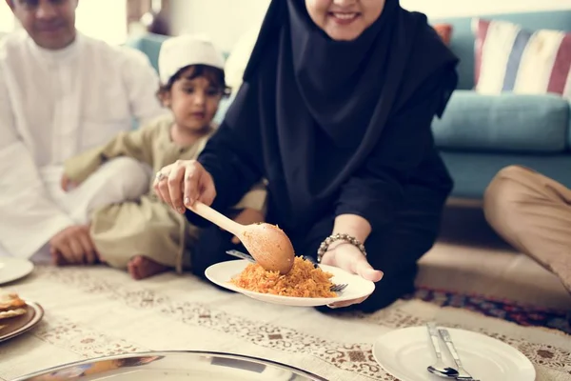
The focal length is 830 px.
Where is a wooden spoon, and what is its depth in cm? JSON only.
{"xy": [255, 239], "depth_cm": 127.8}
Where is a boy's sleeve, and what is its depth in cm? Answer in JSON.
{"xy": [110, 151], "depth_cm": 202.8}
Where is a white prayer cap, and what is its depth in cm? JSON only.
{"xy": [187, 54], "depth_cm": 194.8}
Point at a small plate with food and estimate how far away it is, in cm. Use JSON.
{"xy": [290, 283], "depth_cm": 125.4}
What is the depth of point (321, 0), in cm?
149.2
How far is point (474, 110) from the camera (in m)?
2.178
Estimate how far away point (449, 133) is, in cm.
222.3
